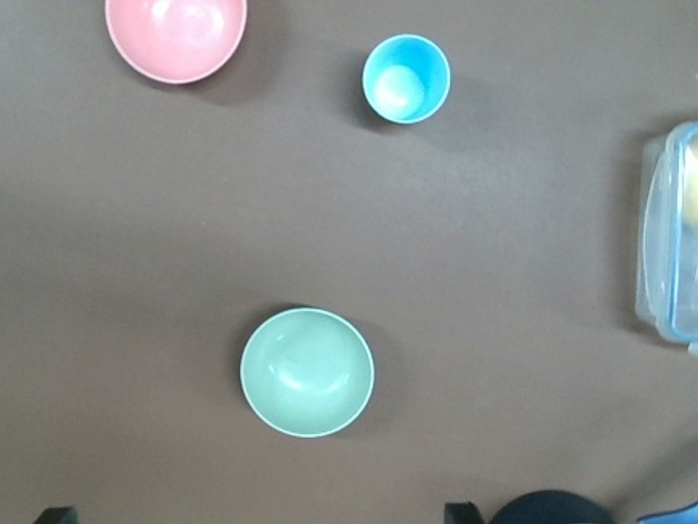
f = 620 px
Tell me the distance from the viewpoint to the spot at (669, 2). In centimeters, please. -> ~63.0 centimeters
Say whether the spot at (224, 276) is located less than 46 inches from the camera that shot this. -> yes
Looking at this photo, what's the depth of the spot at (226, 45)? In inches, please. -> ~24.2 inches
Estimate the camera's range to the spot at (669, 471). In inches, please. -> ~27.0 inches
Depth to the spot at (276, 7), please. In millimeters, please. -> ~630 millimeters
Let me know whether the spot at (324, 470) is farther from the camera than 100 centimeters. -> no
